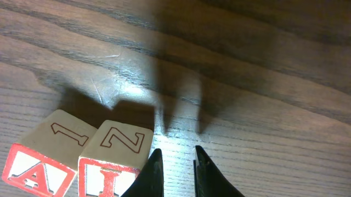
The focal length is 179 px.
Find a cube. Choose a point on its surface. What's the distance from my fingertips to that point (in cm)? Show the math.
Where the fingertips would meet: pixel (173, 163), depth ≈ 9.5 cm
Cube: pixel (44, 158), depth ≈ 8.4 cm
Forward = object depth − fingertip depth = 8.4 − 9.5 = -1.1 cm
Right of the fingertips ≈ -6.1 cm
Down from the fingertips ≈ -0.6 cm
Straight-line distance = √(forward² + right² + down²) = √((-1.1)² + (-6.1)² + (-0.6)²) = 6.2 cm
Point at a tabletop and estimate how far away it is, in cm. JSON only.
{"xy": [263, 82], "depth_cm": 9.0}
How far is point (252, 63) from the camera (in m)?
0.086
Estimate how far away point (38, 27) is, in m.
0.083
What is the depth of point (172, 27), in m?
0.081
